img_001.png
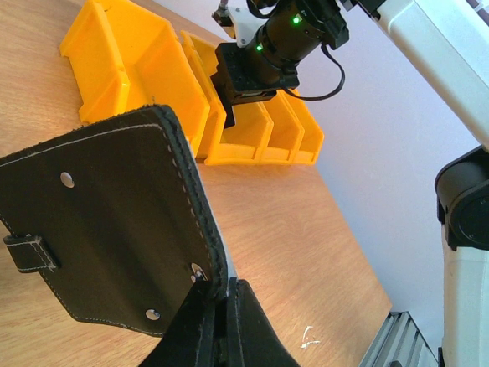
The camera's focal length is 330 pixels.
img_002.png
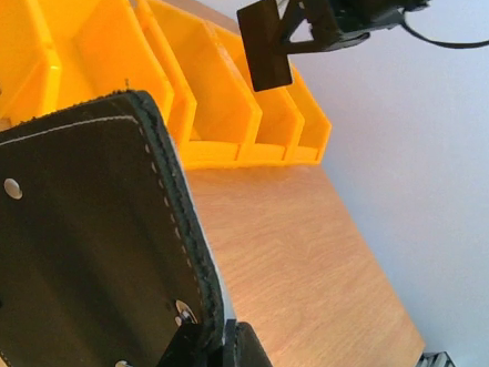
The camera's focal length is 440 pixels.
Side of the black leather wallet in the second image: left.
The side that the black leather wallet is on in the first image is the left.
